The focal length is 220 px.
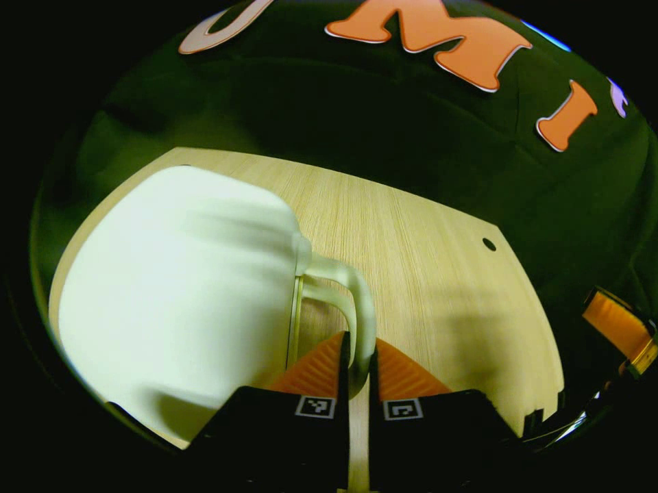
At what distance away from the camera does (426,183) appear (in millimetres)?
512

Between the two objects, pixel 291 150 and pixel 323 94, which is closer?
pixel 323 94

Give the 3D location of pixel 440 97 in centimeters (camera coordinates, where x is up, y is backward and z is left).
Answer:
(34.8, -30.2, -20.7)

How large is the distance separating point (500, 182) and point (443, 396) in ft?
2.06

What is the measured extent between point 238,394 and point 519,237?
3.039 ft

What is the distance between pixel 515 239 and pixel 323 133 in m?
0.78

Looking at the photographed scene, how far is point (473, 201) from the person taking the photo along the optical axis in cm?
52.5

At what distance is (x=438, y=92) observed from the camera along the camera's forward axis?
29.2cm

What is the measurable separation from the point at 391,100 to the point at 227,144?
16.54 inches

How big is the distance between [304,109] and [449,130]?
0.32 meters

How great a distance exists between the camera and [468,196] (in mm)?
516

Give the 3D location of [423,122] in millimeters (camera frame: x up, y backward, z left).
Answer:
(304, -365, -187)

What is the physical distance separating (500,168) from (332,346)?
59.7 centimetres

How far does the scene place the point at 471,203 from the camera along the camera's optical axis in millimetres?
533

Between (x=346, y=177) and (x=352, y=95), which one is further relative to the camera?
(x=346, y=177)

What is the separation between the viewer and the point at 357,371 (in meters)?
0.11

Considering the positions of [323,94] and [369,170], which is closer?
[323,94]

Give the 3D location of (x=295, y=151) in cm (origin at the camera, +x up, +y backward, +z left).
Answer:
(26.3, -49.1, 8.8)

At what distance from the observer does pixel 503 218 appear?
1.787ft

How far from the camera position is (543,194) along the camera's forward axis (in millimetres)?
411

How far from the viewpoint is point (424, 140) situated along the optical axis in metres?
0.40
